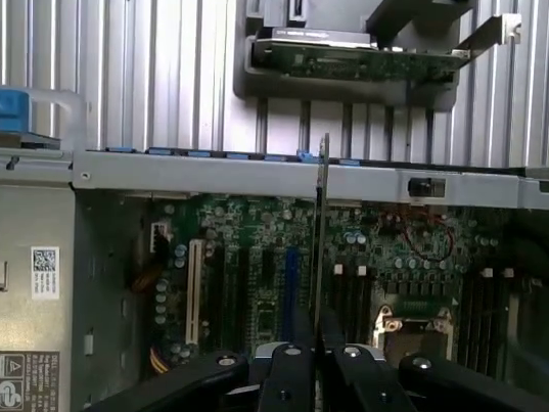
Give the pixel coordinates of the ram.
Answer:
(321, 231)

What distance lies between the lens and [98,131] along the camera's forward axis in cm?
34.9

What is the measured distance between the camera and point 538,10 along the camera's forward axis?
0.385m

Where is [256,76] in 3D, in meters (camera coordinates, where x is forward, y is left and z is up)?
(0.326, 0.015, 0.105)

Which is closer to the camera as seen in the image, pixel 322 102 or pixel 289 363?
pixel 289 363

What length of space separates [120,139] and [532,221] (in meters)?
0.367

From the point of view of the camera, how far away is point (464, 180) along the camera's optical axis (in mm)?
206

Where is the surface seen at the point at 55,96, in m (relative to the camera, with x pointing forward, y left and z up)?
(0.219, 0.120, 0.060)

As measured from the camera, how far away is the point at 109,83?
34.8 cm

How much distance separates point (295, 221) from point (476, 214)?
0.168 metres

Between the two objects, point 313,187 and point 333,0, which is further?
point 333,0

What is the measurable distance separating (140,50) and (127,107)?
2.02 inches

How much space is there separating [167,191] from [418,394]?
0.142 metres

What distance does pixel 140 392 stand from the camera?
0.087 m

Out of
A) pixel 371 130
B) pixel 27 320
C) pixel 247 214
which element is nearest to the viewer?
pixel 27 320

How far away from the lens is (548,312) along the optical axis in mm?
329

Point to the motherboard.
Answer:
[259, 273]

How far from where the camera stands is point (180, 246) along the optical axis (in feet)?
1.123

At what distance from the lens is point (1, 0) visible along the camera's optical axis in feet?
1.108
